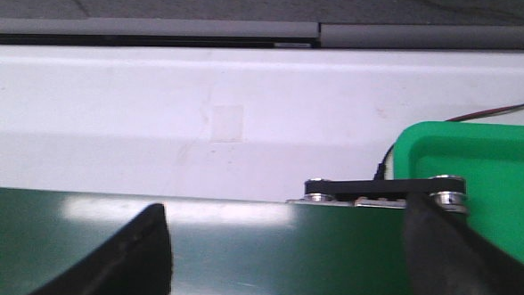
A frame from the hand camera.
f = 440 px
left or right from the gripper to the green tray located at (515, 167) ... right
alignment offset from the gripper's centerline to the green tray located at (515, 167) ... right by 20 cm / down by 11 cm
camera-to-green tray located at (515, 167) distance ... 38 cm
